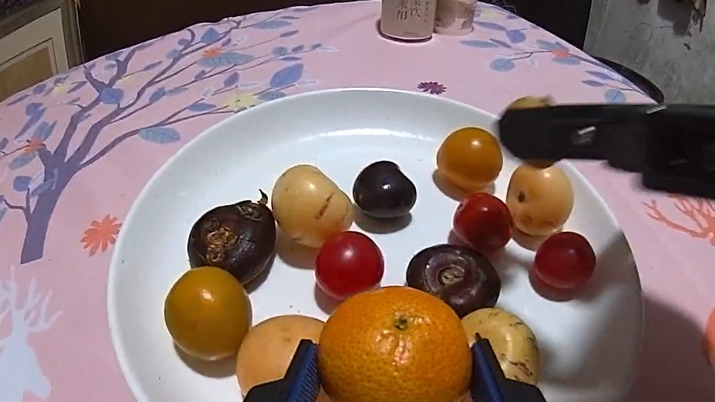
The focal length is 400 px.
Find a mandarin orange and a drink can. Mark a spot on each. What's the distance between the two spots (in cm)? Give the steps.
Mandarin orange: at (394, 361), depth ≈ 10.2 cm
Drink can: at (409, 2), depth ≈ 39.4 cm
Gap in the image plane ≈ 31.3 cm
Depth gap = 39.4 - 10.2 = 29.2 cm
Straight-line distance = √(gap in the image plane² + depth gap²) = √(31.3² + 29.2²) = 42.8 cm
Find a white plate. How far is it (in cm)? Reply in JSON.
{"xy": [191, 188], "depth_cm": 20.3}
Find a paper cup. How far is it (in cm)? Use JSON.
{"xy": [458, 0], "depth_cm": 42.0}
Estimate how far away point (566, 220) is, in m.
0.207
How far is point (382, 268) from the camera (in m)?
0.177
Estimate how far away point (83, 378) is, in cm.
14.7
